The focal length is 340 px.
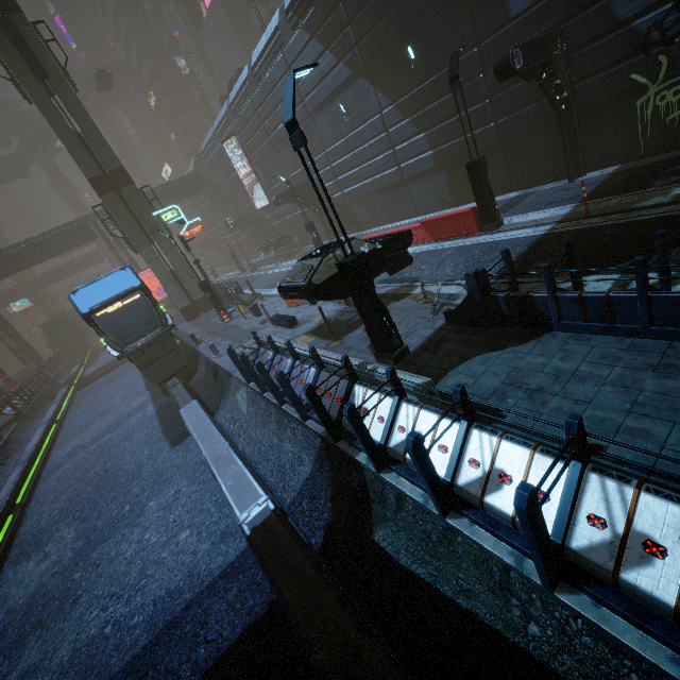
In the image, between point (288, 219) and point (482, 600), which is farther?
point (288, 219)

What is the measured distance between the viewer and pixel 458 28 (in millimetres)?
13820

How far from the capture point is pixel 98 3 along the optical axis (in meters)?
58.2

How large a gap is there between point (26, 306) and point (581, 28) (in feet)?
222

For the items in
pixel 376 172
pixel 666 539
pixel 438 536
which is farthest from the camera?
pixel 376 172

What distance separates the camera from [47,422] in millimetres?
18953

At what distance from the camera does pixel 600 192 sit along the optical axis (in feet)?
35.7

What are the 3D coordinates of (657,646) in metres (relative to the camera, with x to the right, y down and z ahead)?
(2.34, 2.26, 2.50)

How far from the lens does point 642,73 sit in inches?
422

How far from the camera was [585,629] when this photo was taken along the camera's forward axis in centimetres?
287

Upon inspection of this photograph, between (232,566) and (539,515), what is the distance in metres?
5.65

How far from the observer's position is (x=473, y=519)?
12.3 feet

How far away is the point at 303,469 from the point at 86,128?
2417cm

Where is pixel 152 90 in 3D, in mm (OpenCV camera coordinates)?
(-34007, -45182, 61656)

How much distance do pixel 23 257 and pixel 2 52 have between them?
2286 centimetres

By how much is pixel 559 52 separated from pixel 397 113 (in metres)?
8.05

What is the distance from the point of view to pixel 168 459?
10.7 metres

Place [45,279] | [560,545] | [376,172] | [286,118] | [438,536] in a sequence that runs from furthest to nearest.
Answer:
[45,279], [376,172], [286,118], [438,536], [560,545]

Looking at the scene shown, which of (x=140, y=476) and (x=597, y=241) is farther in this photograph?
(x=140, y=476)

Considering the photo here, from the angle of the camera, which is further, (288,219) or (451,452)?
(288,219)

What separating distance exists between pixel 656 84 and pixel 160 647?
19084 mm

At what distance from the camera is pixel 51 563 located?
8680 millimetres

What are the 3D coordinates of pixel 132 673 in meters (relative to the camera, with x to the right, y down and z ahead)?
(-3.23, 5.18, 5.29)
